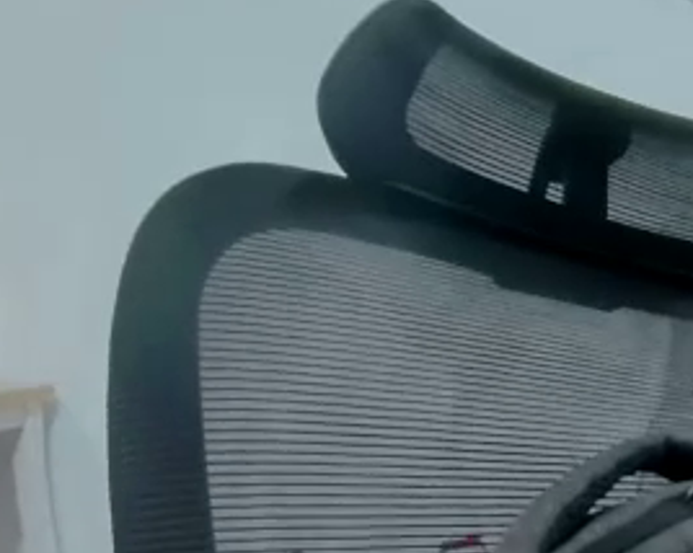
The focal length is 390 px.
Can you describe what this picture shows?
It shows the upper part of a dark-framed mesh chair with a headrest against a pale wall, with a curved grey object at the lower right and part of a light-coloured frame-like object at the lower left.
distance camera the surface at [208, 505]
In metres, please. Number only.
0.188
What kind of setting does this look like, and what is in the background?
It looks like an indoor room with a plain, pale bluish-grey wall behind.
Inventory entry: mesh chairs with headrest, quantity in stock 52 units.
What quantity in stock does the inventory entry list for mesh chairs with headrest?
52 units
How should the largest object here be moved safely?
Hold its sturdy frame, not the mesh.
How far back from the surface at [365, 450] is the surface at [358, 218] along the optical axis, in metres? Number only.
0.055
